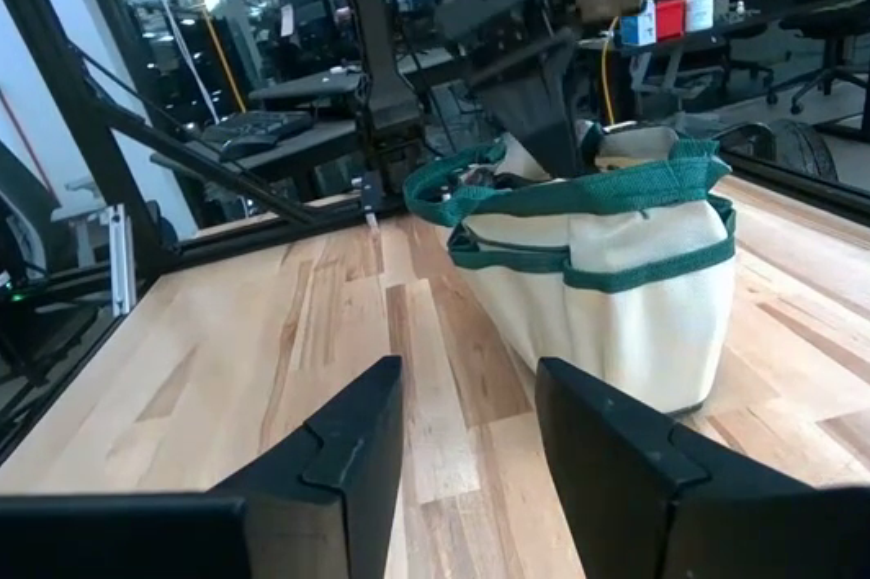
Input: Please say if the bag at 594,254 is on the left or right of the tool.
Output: Going by the photo, right.
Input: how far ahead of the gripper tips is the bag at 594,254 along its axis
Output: The bag at 594,254 is 12.4 cm ahead.
